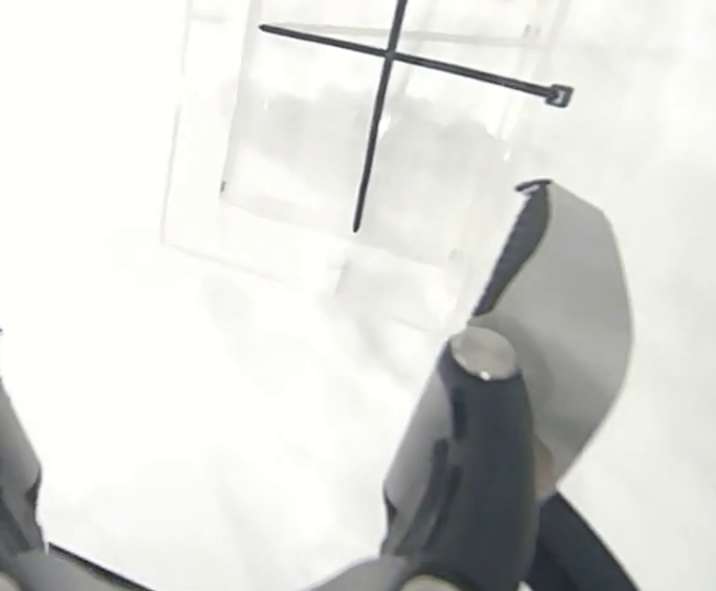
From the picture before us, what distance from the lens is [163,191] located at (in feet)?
0.72

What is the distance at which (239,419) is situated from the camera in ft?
0.84

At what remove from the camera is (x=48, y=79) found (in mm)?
207

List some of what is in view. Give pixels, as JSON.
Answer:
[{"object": "clear plastic box", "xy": [202, 103]}]

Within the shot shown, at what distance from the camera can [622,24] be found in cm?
17.3

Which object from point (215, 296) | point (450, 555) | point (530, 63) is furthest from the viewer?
point (215, 296)

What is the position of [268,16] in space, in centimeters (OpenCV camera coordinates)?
(-2.8, -9.2, 18.5)

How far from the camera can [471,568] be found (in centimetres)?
7.1

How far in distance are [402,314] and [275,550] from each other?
13.2 centimetres

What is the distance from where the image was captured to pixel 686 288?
0.20 meters

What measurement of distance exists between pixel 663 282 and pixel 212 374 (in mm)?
159

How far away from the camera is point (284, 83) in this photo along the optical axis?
0.19 metres

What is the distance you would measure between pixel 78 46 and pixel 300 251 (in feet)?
0.37

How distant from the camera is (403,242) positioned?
21.0 centimetres

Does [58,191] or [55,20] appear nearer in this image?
[55,20]

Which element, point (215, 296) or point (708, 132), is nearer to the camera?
point (708, 132)

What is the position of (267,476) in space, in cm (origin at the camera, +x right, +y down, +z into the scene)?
(-3.9, 7.4, 26.5)

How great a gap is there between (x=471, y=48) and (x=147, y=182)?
12.3cm
